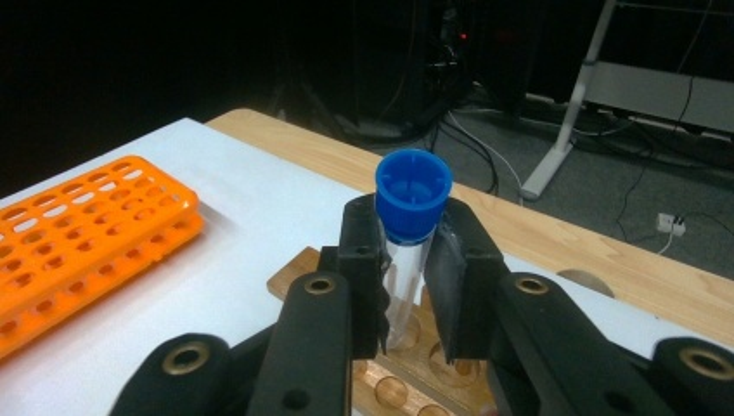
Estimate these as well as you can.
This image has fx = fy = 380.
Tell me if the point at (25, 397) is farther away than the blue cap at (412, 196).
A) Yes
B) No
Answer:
A) Yes
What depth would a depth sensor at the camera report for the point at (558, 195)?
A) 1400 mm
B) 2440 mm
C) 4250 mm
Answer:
A) 1400 mm
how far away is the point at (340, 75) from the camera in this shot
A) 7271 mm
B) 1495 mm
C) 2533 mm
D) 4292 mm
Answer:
B) 1495 mm
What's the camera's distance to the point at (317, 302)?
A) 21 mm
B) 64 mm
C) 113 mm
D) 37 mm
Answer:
B) 64 mm
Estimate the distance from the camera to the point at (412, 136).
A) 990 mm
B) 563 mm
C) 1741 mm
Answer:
C) 1741 mm
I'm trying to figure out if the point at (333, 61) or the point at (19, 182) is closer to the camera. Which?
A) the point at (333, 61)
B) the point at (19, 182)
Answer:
B) the point at (19, 182)
